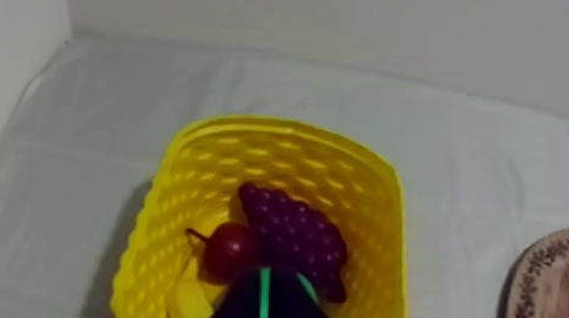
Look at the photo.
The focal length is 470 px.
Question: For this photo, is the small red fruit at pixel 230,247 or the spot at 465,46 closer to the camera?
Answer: The small red fruit at pixel 230,247 is closer to the camera.

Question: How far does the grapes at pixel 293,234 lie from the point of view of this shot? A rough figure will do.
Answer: It's about 399 millimetres away.

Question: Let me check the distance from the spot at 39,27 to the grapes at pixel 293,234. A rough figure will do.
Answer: Straight line: 445 millimetres.

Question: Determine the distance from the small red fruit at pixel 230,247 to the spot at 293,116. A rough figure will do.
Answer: roughly 232 millimetres

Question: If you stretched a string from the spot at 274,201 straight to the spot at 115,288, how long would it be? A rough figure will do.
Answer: 180 millimetres

